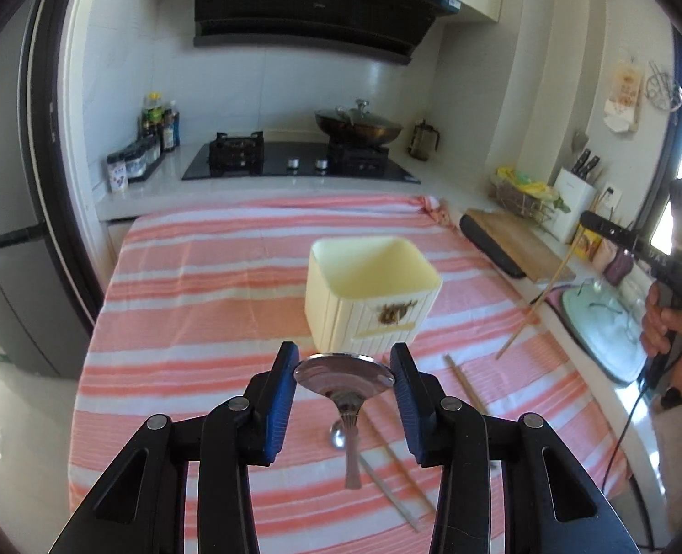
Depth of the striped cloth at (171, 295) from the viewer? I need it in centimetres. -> 42.7 centimetres
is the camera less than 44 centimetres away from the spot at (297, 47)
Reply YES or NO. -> NO
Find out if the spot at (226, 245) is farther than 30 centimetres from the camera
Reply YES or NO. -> YES
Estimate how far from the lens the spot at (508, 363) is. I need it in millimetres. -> 423 millimetres
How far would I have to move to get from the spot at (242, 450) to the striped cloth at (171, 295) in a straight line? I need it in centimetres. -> 45.1 centimetres
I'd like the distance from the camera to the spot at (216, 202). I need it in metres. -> 0.637 metres
